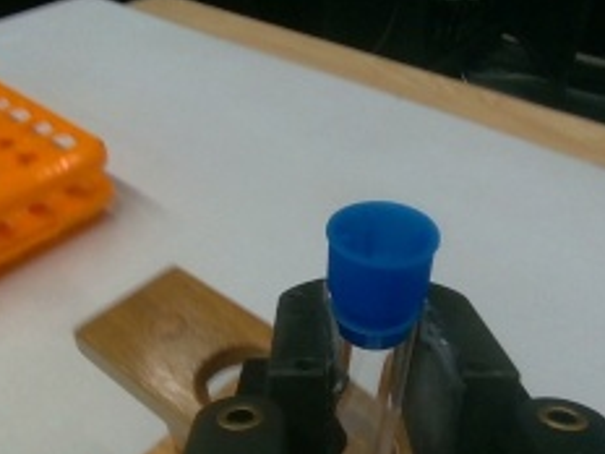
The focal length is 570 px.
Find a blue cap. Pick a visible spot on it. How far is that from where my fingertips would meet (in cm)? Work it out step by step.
Where the fingertips would meet: at (356, 332), depth: about 11.2 cm
Blue cap: at (384, 236), depth: about 6.9 cm
Ahead = object depth - fingertip depth = 6.9 - 11.2 = -4.3 cm
Right of the fingertips: about 0.0 cm
Down from the fingertips: about -1.4 cm
Straight-line distance = sqrt(ahead^2 + right^2 + down^2) = sqrt((-4.3)^2 + 0.0^2 + (-1.4)^2) = 4.5 cm
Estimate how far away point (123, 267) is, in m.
0.293
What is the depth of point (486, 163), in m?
0.363
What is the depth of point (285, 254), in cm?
30.0
